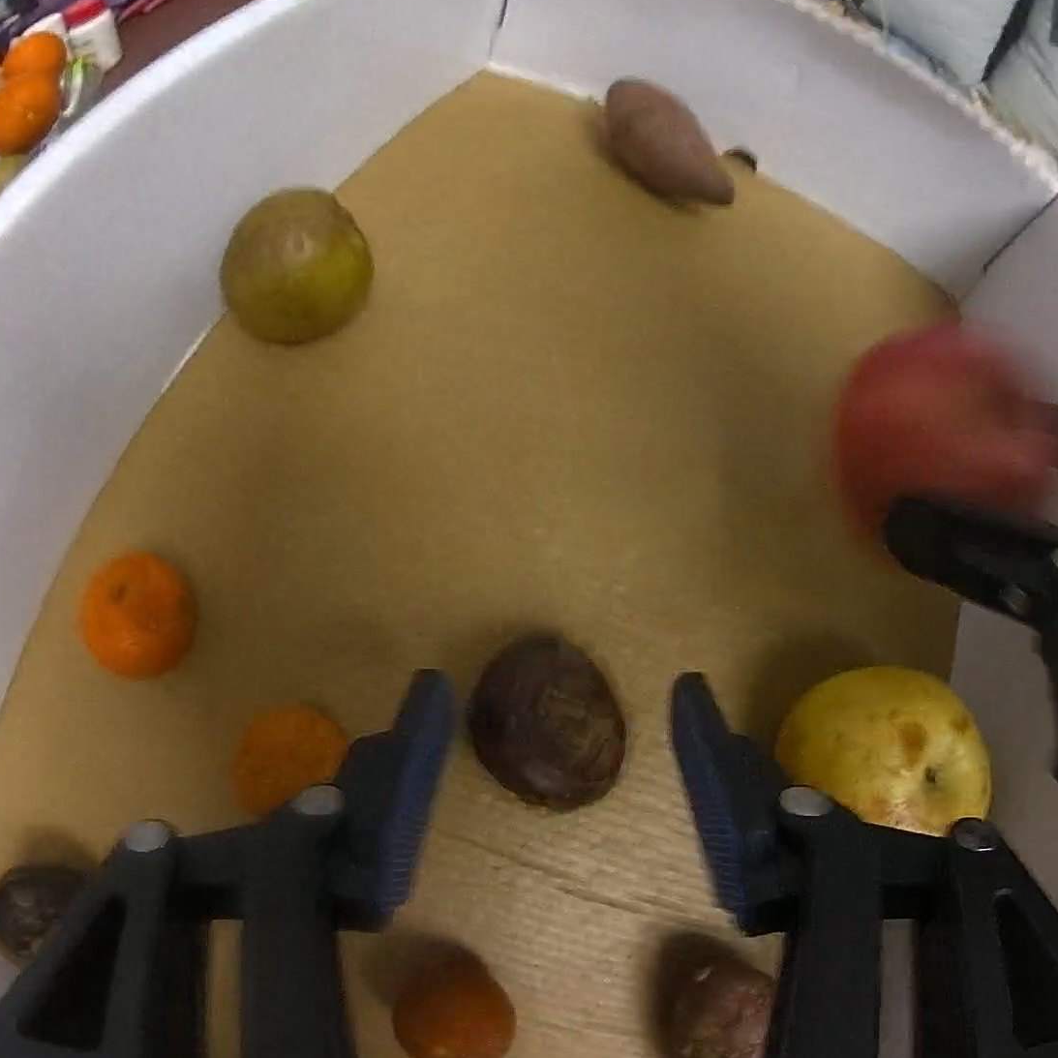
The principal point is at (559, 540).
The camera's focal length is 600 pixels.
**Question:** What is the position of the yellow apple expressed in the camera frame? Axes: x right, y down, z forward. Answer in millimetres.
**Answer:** 81, 53, 121

